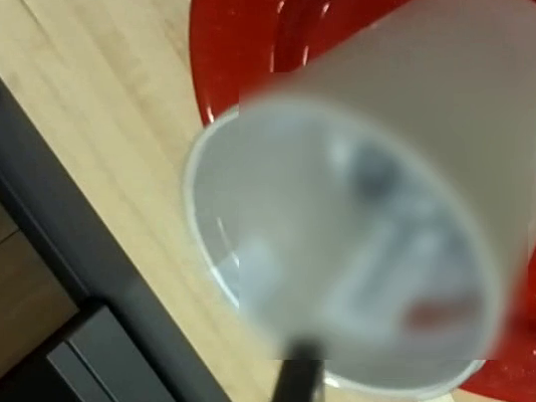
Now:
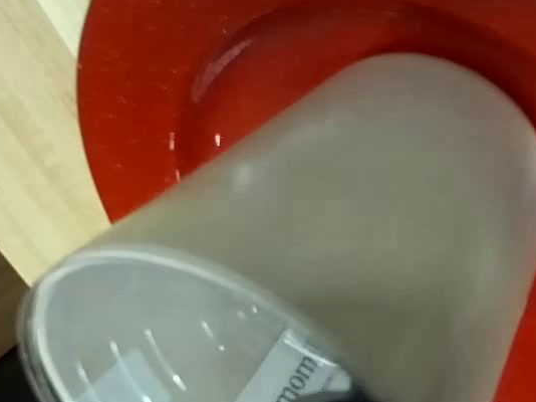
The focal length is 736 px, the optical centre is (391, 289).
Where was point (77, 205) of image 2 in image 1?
[164, 134]
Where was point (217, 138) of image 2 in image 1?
[305, 54]
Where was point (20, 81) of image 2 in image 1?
[124, 13]
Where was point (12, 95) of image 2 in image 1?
[114, 29]
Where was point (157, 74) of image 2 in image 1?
out of view
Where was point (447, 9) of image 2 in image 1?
out of view
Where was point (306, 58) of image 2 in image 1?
out of view
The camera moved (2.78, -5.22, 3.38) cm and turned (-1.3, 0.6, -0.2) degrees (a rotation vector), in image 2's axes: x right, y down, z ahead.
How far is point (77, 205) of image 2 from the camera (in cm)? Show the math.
In image 1: (164, 134)
Lens distortion: small
With the camera's turn undone = (164, 134) rotated by (1.3, -0.6, 0.2) degrees = (155, 115)
Disparity in y = 115 − 205 = -90 px
Pixels from centre = 115 − 289 = -174 px
Depth = (focal length × move down − pixels from centre × move ahead) ÷ disparity = (736 × (-5.22) − (-174) × 3.38) ÷ (-90) = (-3841.92 − (-588.12)) ÷ (-90) = -3253.8 ÷ (-90) = 36.2 cm
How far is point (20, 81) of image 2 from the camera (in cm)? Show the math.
In image 1: (124, 13)
Lens distortion: small
With the camera's turn undone = (124, 13) rotated by (1.3, -0.6, 0.2) degrees = (114, -8)
Disparity in x = 114 − 20 = 94 px
Pixels from centre = 114 − 391 = -277 px
Depth = (focal length × move right − pixels from centre × move ahead) ÷ disparity = (736 × 2.78 − (-277) × 3.38) ÷ 94 = (2046.08 − (-936.26)) ÷ 94 = 2982.34 ÷ 94 = 31.7 cm
